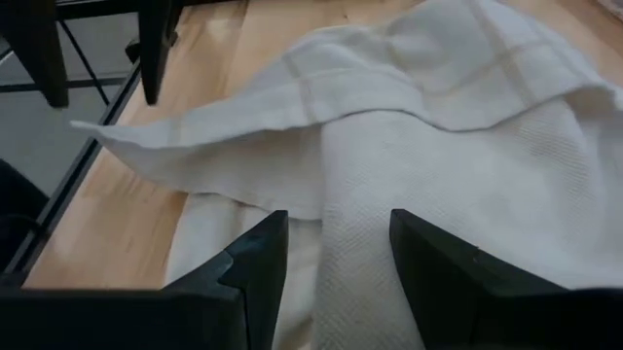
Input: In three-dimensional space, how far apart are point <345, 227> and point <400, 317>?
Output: About 4 cm
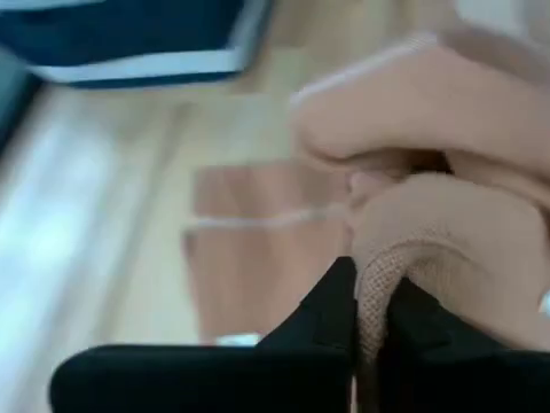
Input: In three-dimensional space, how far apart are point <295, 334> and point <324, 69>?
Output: About 31 cm
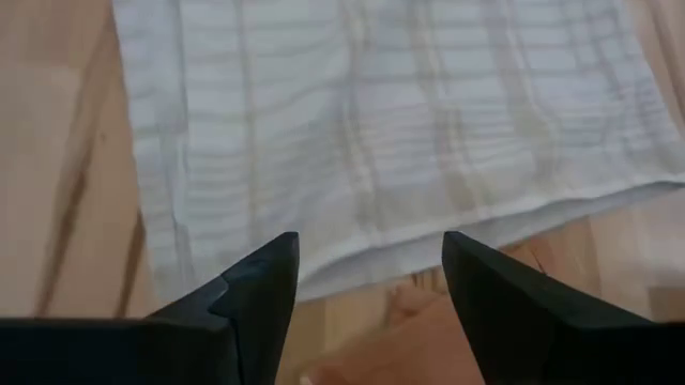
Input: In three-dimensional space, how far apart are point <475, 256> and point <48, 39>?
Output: About 23 cm
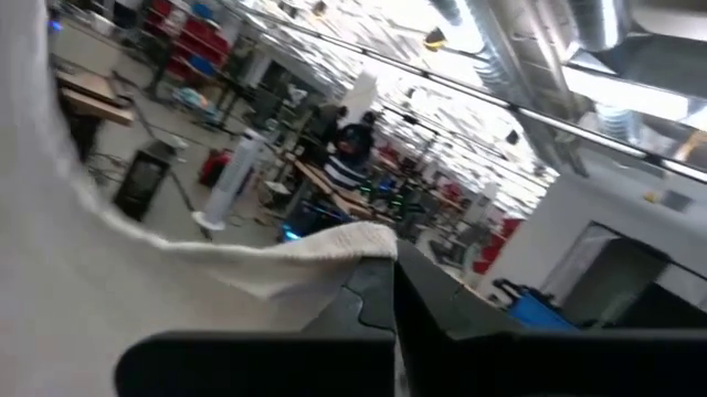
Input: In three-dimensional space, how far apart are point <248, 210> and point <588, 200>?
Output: About 383 cm
